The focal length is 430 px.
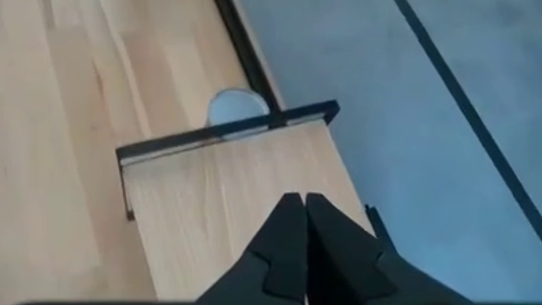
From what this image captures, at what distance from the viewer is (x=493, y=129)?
1816 millimetres

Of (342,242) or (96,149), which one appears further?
(96,149)

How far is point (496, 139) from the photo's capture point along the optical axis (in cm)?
179.5

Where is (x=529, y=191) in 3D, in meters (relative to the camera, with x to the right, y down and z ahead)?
(1.021, 0.155, 1.727)

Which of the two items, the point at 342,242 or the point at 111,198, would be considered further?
the point at 111,198

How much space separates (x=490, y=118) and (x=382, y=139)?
54.5 cm

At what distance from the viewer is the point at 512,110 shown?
6.188 ft

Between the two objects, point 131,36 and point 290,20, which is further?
point 290,20

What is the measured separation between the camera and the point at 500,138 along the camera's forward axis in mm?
1804

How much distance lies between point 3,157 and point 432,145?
154.1cm

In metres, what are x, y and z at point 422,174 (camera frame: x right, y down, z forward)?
(0.565, 0.082, 1.632)

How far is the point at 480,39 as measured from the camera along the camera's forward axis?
2.03 meters

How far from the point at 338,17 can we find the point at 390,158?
66.2 centimetres

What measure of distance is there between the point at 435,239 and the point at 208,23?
123.2 centimetres

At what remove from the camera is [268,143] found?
0.40m

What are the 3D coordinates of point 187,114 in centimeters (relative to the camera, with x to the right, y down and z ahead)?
(-10.9, -4.9, 55.6)

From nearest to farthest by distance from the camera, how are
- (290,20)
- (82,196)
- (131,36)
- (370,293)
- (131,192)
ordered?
(370,293)
(131,192)
(82,196)
(131,36)
(290,20)

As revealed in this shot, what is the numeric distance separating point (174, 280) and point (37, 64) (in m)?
0.36

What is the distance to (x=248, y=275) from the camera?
0.220 feet

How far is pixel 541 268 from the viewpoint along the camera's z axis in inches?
62.69

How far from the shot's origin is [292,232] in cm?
8.4

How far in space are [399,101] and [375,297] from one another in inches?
69.91

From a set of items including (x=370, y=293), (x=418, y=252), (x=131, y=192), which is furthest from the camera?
(x=418, y=252)
